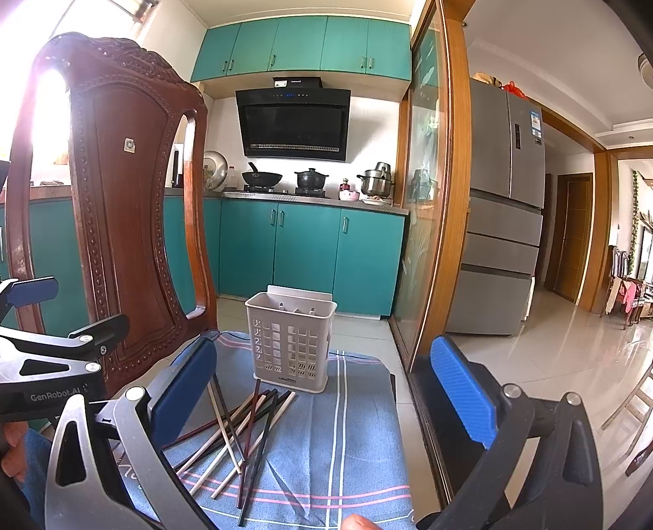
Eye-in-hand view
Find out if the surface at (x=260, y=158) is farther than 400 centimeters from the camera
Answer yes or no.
No

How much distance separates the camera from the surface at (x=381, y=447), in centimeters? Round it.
The surface at (x=381, y=447) is at a depth of 28 centimeters.

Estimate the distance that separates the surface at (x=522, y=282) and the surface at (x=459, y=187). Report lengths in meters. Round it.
The segment joining the surface at (x=522, y=282) and the surface at (x=459, y=187) has a length of 0.96 meters.

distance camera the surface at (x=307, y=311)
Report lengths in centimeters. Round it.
From the lens, the surface at (x=307, y=311) is about 45 centimeters away.

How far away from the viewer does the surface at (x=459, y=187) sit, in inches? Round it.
The distance from the camera to the surface at (x=459, y=187) is 44 inches.

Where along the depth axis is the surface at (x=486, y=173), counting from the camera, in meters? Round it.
The surface at (x=486, y=173) has a depth from the camera of 1.34 meters.

